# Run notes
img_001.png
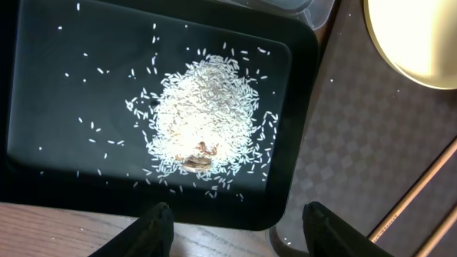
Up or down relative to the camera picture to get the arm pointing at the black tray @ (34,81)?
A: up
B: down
A
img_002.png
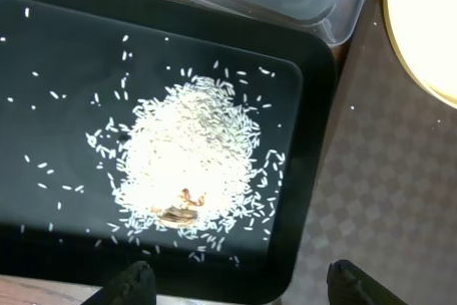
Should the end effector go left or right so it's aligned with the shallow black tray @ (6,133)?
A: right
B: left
B
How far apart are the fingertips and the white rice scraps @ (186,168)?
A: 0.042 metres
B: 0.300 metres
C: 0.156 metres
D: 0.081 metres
C
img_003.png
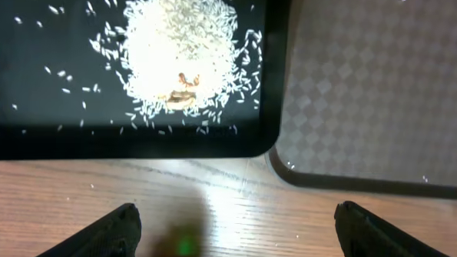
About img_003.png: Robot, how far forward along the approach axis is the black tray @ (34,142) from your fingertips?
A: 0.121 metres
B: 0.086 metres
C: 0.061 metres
A
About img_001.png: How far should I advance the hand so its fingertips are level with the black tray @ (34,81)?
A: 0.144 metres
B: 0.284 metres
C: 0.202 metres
A
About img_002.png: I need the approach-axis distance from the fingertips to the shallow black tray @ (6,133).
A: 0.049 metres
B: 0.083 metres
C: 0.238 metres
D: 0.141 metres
D
